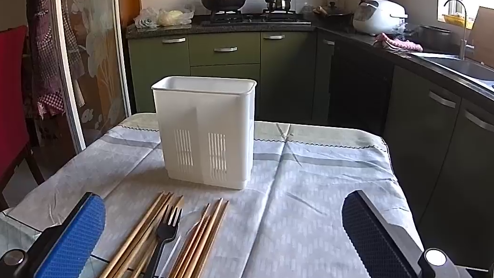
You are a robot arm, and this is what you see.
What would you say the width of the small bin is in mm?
138 mm

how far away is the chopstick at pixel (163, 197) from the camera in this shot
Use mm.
419 mm

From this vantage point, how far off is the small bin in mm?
392 mm

